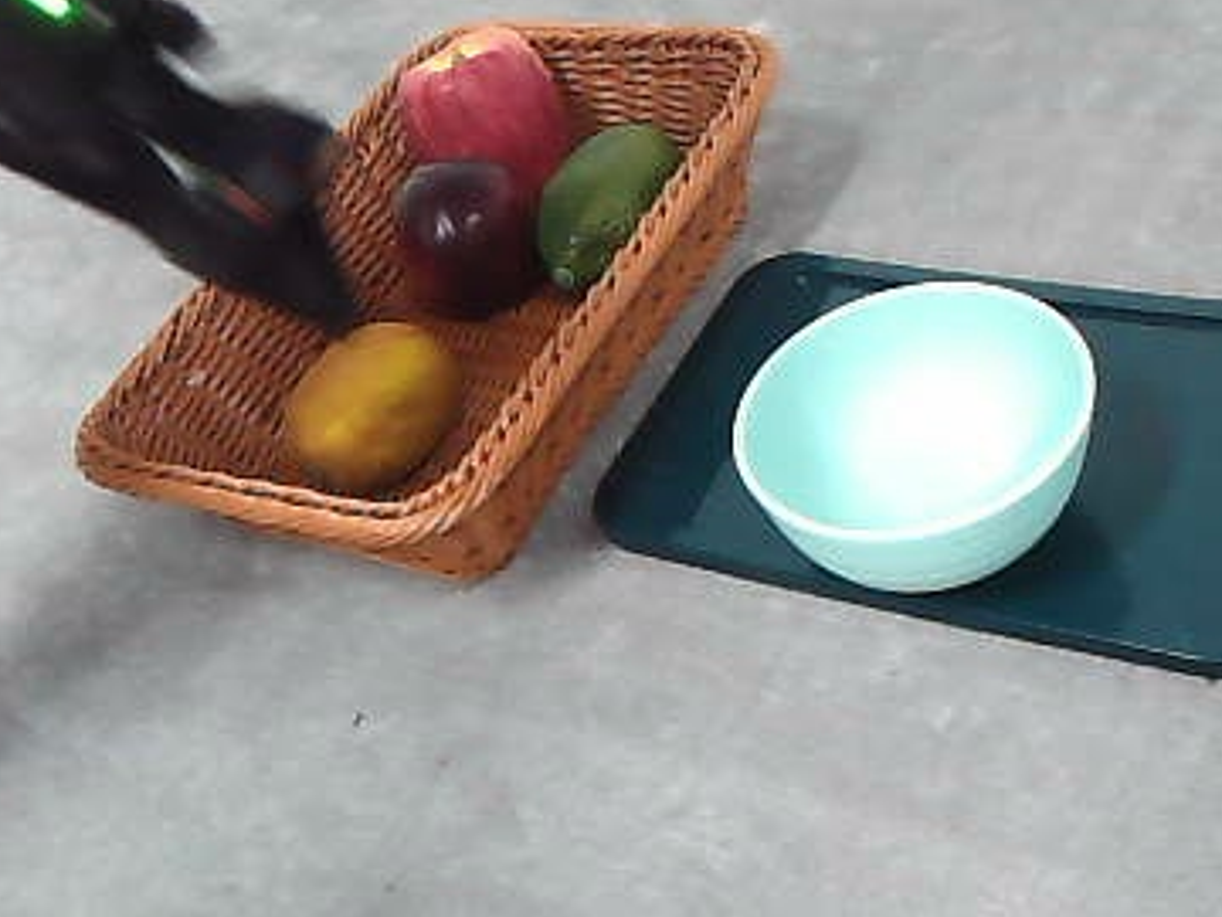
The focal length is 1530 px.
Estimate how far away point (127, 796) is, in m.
0.556
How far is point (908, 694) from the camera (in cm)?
50.6
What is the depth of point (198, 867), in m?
0.528
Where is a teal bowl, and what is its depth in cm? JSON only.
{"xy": [908, 439], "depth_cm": 55.4}
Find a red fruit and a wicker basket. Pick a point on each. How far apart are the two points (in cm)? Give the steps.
Red fruit: at (480, 100), depth ≈ 65.6 cm
Wicker basket: at (184, 433), depth ≈ 62.2 cm
Offset across the image ≈ 18.5 cm
Depth offset = 65.6 - 62.2 = 3.4 cm
Total distance = √(offset across the image² + depth offset²) = √(18.5² + 3.4²) = 18.8 cm
